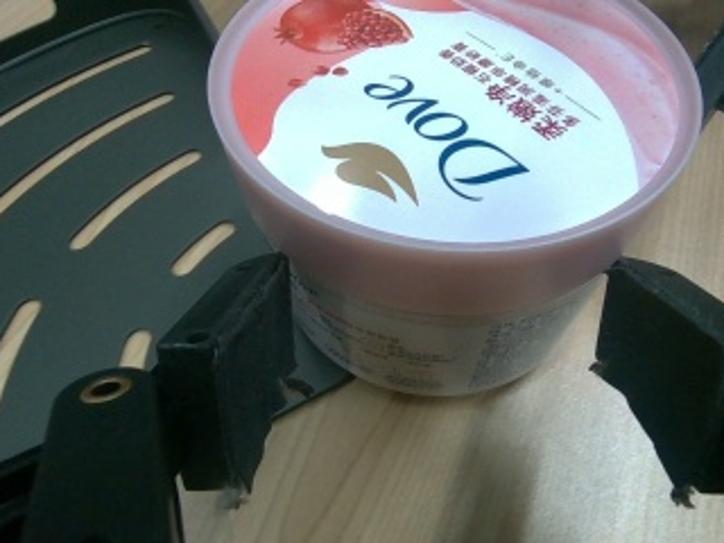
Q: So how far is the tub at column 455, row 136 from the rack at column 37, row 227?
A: 169 mm
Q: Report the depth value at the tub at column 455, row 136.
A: 77 mm
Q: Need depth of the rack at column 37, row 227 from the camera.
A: 184 mm
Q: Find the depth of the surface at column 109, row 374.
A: 69 mm
